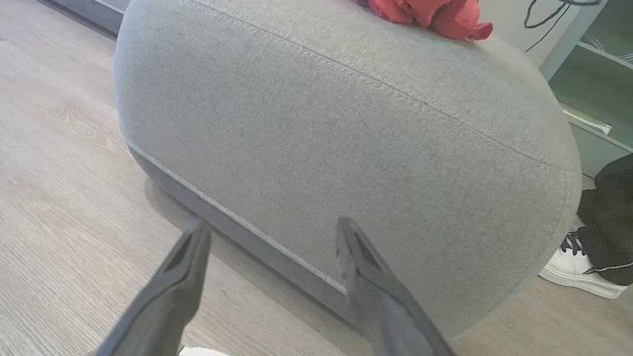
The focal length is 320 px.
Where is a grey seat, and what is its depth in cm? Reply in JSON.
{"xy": [356, 127], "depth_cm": 28.3}
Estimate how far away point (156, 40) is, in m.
0.364
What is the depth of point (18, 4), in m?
1.087
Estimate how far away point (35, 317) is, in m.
0.374
